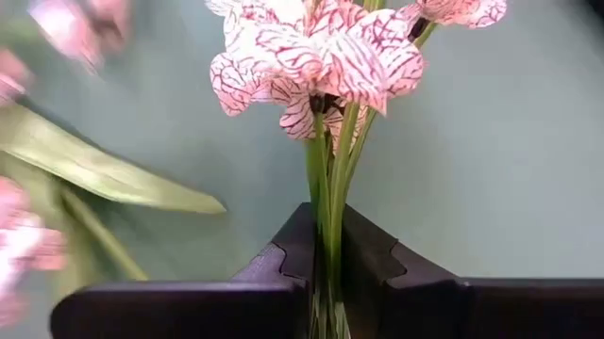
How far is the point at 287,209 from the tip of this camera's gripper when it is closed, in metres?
0.029

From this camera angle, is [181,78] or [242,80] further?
[181,78]

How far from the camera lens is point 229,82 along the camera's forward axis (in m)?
0.076

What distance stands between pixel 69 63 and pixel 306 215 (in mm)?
119

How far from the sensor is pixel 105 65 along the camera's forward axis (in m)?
0.127

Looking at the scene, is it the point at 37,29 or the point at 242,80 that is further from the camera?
the point at 37,29

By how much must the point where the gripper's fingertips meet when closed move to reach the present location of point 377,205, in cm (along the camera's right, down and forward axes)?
(2.3, -0.2, 2.6)

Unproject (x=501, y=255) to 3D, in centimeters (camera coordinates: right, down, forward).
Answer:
(9.2, 4.0, 13.9)

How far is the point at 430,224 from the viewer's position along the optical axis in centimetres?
13.7

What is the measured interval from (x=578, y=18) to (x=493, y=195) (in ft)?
0.291

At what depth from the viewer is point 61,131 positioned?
0.119 metres

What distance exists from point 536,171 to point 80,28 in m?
0.200

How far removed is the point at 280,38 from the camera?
0.066m

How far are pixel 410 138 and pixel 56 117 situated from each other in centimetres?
15.1

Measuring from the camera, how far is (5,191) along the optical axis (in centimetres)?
10.8

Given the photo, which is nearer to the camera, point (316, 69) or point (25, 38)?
point (316, 69)

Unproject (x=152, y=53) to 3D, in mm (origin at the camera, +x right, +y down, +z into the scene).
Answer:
(-63, -49, 128)

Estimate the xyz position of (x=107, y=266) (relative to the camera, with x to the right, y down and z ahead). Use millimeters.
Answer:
(-79, 40, 123)

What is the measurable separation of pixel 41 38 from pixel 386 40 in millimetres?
141

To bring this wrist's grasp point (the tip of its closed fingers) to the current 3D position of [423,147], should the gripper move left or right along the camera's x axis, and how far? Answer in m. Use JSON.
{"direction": "right", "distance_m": 0.044}

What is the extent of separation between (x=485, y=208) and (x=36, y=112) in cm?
19.9

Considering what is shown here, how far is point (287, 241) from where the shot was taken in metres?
0.074

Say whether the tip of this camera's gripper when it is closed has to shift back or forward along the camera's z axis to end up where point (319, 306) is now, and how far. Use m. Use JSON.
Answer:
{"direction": "back", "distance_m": 0.023}

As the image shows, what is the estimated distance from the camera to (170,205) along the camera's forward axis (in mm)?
123

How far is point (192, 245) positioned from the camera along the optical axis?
131 mm
